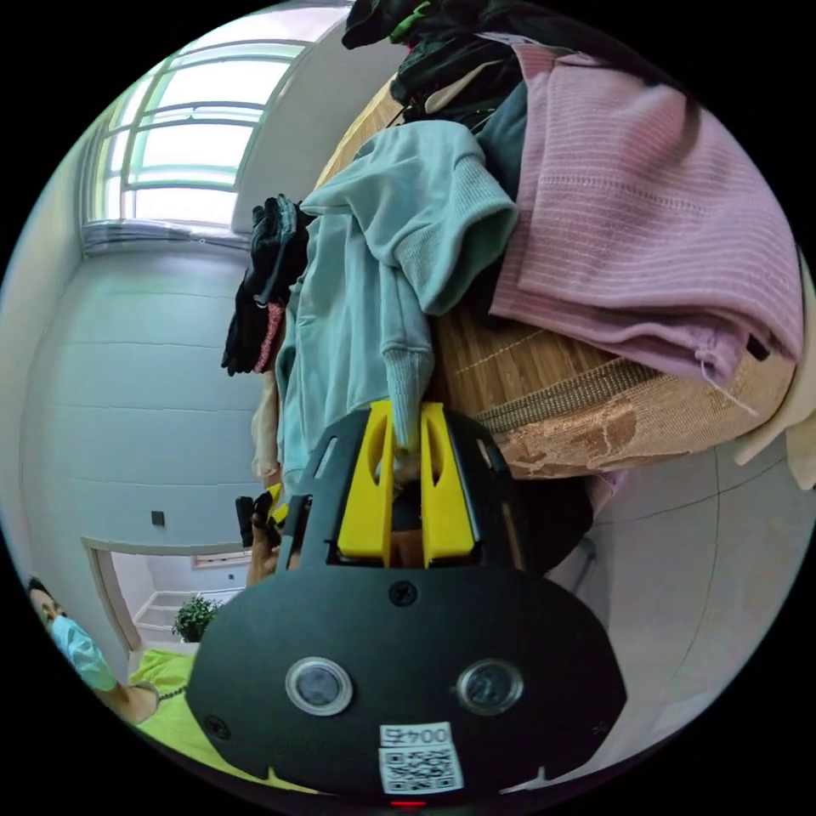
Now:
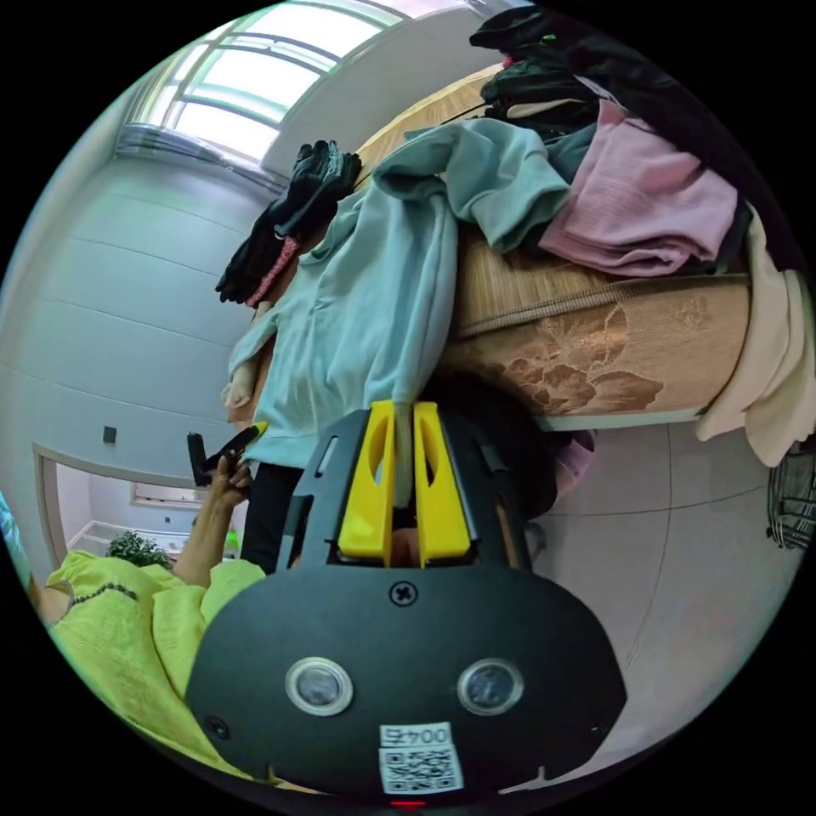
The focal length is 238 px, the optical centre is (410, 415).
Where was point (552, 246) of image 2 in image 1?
[510, 312]
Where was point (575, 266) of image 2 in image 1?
[549, 335]
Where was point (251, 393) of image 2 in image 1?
[278, 463]
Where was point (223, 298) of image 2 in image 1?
[231, 372]
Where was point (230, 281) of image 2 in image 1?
[232, 356]
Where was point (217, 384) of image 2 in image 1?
[250, 447]
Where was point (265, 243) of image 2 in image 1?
[251, 314]
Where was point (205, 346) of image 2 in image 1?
[229, 415]
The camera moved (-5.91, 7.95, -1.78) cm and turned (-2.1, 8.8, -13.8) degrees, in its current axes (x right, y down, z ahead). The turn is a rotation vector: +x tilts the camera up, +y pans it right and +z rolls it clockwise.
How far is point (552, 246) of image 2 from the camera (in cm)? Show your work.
Same point in image 1: (510, 312)
Lens distortion: too large to triangulate
Depth ≈ 12.9 cm
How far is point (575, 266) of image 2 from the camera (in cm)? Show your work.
Same point in image 1: (549, 335)
Lens distortion: too large to triangulate
Depth ≈ 12.8 cm
